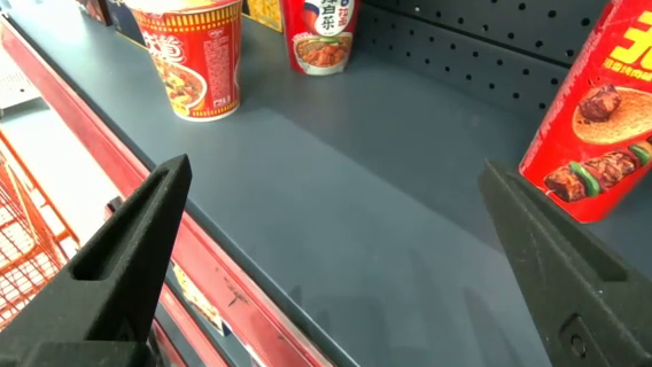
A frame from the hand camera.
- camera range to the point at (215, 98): 35.2 cm.
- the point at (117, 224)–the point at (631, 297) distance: 11.0 cm.
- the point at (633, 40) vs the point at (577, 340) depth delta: 12.9 cm.
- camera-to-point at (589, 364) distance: 7.7 cm.
